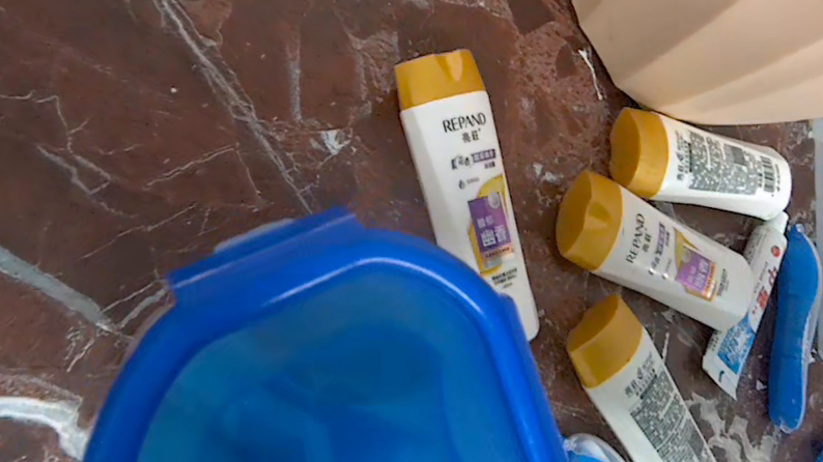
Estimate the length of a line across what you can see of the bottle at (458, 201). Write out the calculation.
Actual size ≈ 3.5 cm
Edges: (428, 208), (507, 191)
Size in the image = √((507 - 428)² + (208 - 191)²) = 81 px
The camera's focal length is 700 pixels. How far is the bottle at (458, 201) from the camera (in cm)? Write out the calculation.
Distance from the camera = focal length · actual size / size in the image = 700 · 3.5 / 81 = 30.2 cm
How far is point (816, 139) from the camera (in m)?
0.453
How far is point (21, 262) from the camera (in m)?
0.227
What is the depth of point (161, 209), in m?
0.251
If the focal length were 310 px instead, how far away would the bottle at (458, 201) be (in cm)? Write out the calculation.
Distance from the camera = focal length · actual size / size in the image = 310 · 3.5 / 81 = 13.4 cm
